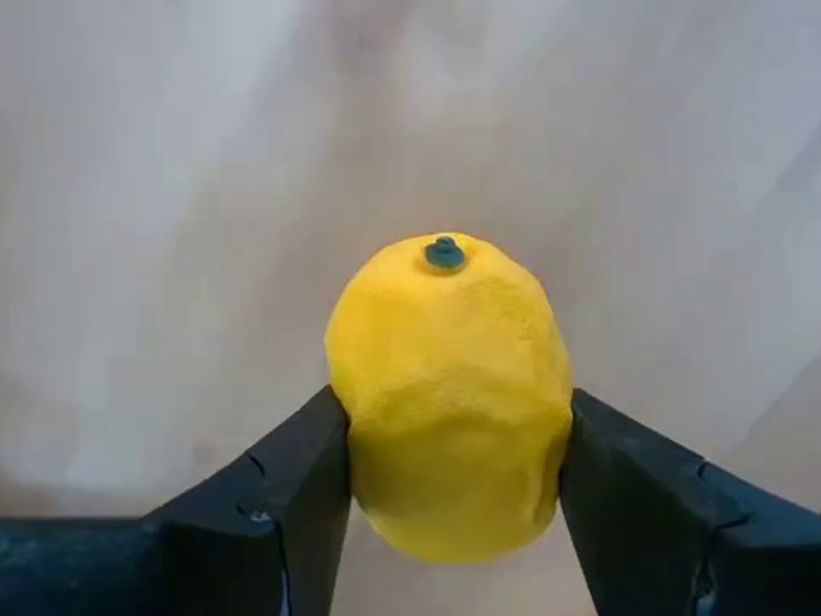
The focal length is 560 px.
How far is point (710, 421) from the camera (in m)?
0.186
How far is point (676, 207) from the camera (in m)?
0.164
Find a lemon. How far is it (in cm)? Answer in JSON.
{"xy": [443, 344], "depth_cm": 8.5}
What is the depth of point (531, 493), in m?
0.089
